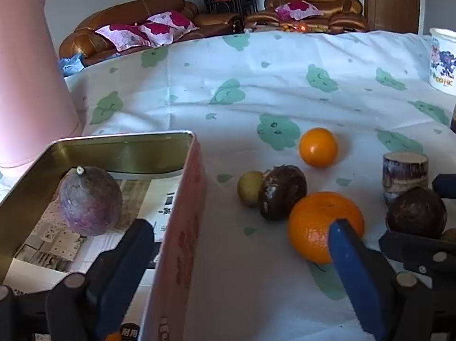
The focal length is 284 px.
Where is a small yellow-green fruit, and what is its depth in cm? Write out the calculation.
Pixel: (250, 186)
Edges: (244, 206), (252, 170)
Size in the image = sqrt((252 - 244)^2 + (206 - 170)^2) = 37 px
True size: about 2.7 cm
Distance from the camera = focal length * true size / size in the image = 284 * 2.7 / 37 = 20.7 cm
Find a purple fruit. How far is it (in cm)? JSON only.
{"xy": [90, 200], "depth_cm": 17.0}
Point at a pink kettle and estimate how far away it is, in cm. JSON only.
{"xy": [11, 68], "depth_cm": 22.2}
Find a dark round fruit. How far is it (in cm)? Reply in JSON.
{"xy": [417, 213], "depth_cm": 14.9}
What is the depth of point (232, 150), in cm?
27.3
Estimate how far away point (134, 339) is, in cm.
12.2
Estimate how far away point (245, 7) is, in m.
3.785
